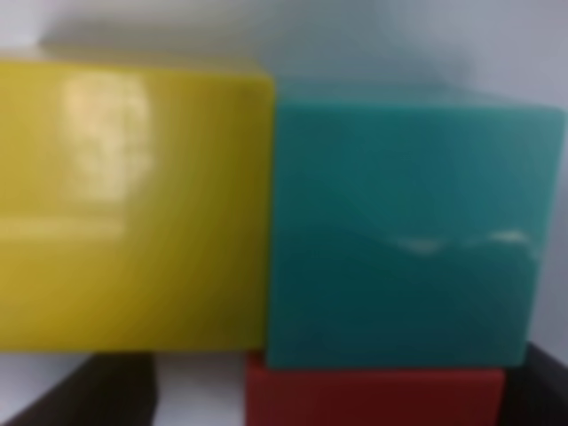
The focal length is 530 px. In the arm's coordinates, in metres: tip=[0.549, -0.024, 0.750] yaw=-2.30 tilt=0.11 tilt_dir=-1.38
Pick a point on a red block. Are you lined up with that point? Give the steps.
Red block: pixel (374, 395)
Going straight down, the gripper lands at: (302, 353)
Gap right in the picture ~ 0.010 m
Gap up in the picture ~ 0.009 m (as if seen from straight overhead; perspective puts the point's pixel below the landing spot)
Picture right, in the arm's axes = (cos(yaw), sin(yaw)) = (cos(-2.30), sin(-2.30)) = (-0.666, -0.746)
Picture up, in the arm's axes = (-sin(yaw), cos(yaw)) = (0.746, -0.666)
Move = gap right * picture right + gap up * picture up = 0.010 * (-0.666, -0.746) + 0.009 * (0.746, -0.666) = (0.000, -0.013) m
New position = tip + move = (0.549, -0.024) + (0.000, -0.013) = (0.549, -0.037) m
Distance to move = sqrt(0.000**2 + (-0.013)**2) = 0.013 m
Lined up (within 0.02 m)? 0.013 < 0.02, so yes
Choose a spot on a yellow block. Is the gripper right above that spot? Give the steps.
Yellow block: pixel (134, 205)
Going straight down, the gripper lands at: (302, 353)
Gap right in the picture ~ -0.029 m
Gap up in the picture ~ 0.043 m
Picture right, in the arm's axes = (cos(yaw), sin(yaw)) = (cos(-2.30), sin(-2.30)) = (-0.666, -0.746)
Picture up, in the arm's axes = (-sin(yaw), cos(yaw)) = (0.746, -0.666)
Move = gap right * picture right + gap up * picture up = -0.029 * (-0.666, -0.746) + 0.043 * (0.746, -0.666) = (0.051, -0.007) m
New position = tip + move = (0.549, -0.024) + (0.051, -0.007) = (0.600, -0.031) m
Distance to move = sqrt(0.051**2 + (-0.007)**2) = 0.051 m
Lined up (within 0.02 m)? 0.051 >= 0.02, so no
